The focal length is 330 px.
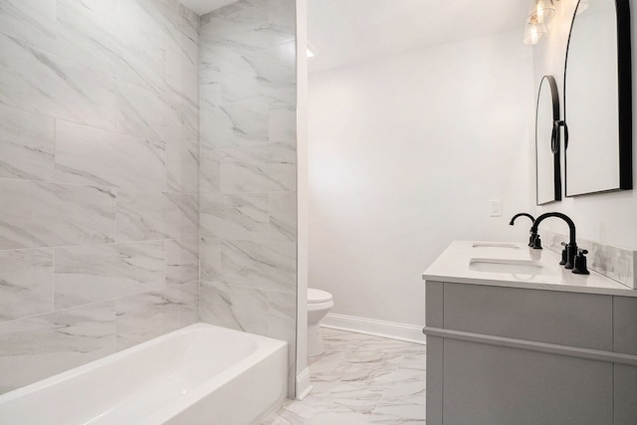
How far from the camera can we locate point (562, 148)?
1768mm

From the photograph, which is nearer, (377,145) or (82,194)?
(82,194)

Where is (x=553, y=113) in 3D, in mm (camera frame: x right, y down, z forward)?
(1317, -551, 1838)

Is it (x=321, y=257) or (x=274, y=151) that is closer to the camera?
(x=274, y=151)

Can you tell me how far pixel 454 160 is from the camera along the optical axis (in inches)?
106

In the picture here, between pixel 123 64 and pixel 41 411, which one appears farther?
pixel 123 64

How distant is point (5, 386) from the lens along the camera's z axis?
1320mm

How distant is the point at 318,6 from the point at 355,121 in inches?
41.2

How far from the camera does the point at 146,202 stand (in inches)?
73.5

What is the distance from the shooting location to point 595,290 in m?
1.00

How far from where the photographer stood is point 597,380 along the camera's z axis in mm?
1001

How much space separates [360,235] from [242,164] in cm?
140

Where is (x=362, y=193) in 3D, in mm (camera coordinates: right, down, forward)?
(407, -174, 3021)

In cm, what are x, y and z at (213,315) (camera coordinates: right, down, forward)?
(-69, 68, 217)

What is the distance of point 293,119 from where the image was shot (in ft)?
6.19

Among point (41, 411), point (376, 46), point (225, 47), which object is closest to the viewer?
point (41, 411)

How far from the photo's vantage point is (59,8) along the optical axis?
1497 millimetres

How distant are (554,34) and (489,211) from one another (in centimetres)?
122

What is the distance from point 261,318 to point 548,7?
2.28 m

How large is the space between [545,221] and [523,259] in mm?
862

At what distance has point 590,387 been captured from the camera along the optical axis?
1.01m

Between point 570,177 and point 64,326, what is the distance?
252cm

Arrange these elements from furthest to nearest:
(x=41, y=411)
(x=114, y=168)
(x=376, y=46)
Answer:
(x=376, y=46)
(x=114, y=168)
(x=41, y=411)
